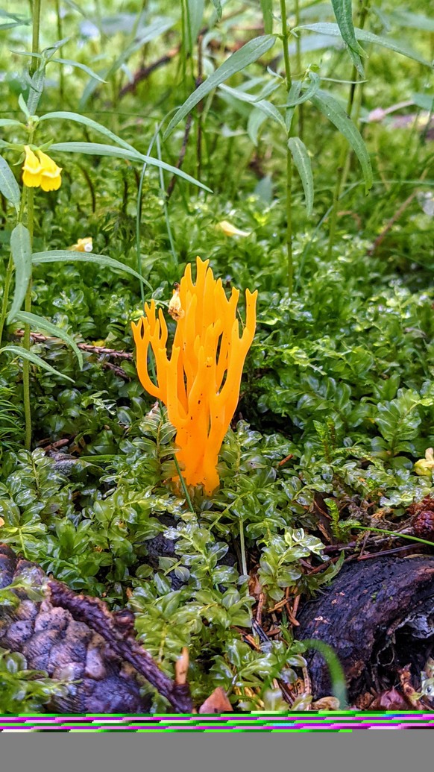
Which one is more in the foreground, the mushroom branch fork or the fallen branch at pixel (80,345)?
The mushroom branch fork.

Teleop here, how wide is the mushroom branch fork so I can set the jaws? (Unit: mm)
29 mm.

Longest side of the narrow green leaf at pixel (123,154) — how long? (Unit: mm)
43 mm.

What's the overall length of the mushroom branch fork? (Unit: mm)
62 mm.

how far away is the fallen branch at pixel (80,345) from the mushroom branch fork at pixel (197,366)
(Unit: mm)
62 mm.

